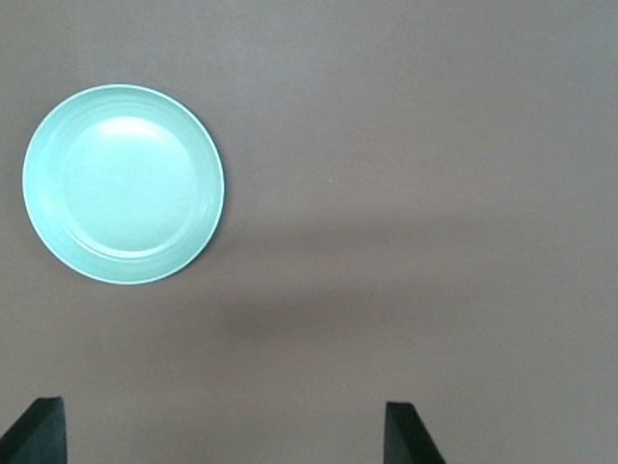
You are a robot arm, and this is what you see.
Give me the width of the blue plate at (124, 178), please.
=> About 0.199 metres
